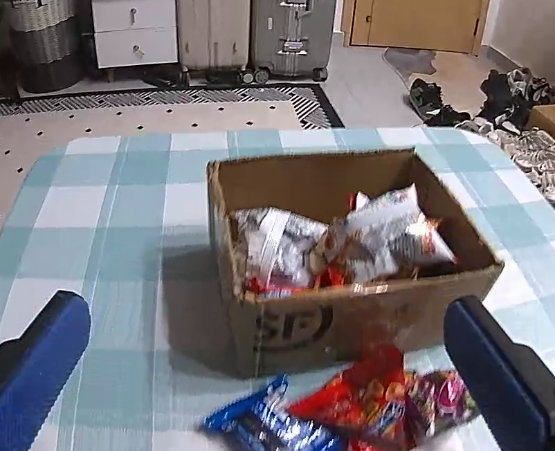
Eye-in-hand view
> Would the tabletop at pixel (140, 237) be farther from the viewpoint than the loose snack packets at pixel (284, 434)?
Yes
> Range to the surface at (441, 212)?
35.9 cm
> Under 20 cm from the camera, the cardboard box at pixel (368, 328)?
No
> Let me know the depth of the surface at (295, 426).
27.6 cm
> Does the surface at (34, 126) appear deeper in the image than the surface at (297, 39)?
No
